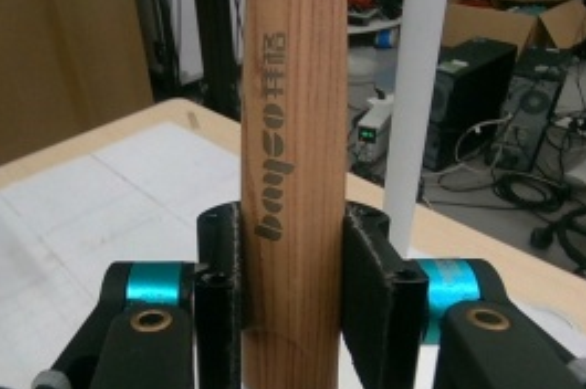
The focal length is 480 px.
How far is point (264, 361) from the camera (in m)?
0.10
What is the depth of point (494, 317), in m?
0.07
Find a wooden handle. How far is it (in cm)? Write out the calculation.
Pixel: (295, 3)
Edge pixels: (242, 187), (343, 187)
Apparent size = 343 - 242 = 101 px
Actual size ≈ 2.0 cm
Depth = focal length × actual size / apparent size = 480 × 2.0 / 101 = 9.5 cm
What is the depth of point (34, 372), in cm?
37.4
